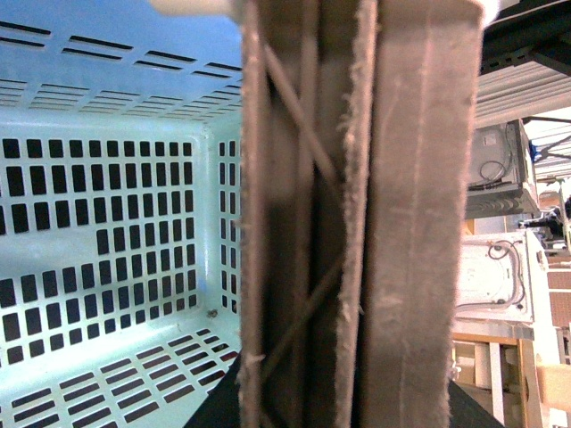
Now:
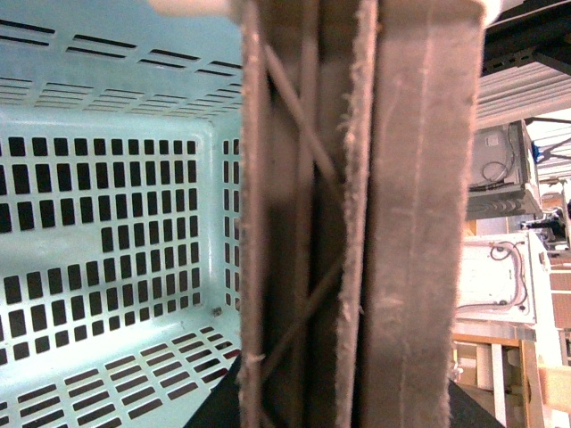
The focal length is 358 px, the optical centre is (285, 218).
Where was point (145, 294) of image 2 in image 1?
[141, 297]
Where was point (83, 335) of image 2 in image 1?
[78, 338]
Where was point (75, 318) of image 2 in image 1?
[70, 321]
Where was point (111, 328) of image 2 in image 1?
[107, 331]
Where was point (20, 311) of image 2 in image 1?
[15, 315]
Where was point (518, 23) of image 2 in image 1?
[514, 23]
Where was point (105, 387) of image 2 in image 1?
[101, 391]
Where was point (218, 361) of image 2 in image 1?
[214, 363]
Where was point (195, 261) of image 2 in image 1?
[191, 263]
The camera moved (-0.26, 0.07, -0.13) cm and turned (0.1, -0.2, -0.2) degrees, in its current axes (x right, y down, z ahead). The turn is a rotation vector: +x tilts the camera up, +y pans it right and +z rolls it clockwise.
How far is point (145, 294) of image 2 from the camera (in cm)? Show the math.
Same point in image 1: (141, 297)
Lens distortion: small
Corrected for the turn = (141, 297) rotated by (-0.1, 0.2, 0.2) degrees = (142, 297)
Shift in x = 142 - 145 = -3 px, too small to triangulate
Depth ~ 33.3 cm
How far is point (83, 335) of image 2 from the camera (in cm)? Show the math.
Same point in image 1: (78, 338)
Lens distortion: small
Corrected for the turn = (78, 338) rotated by (-0.1, 0.2, 0.2) degrees = (79, 338)
Shift in x = 79 - 83 = -4 px, too small to triangulate
Depth ~ 30.1 cm
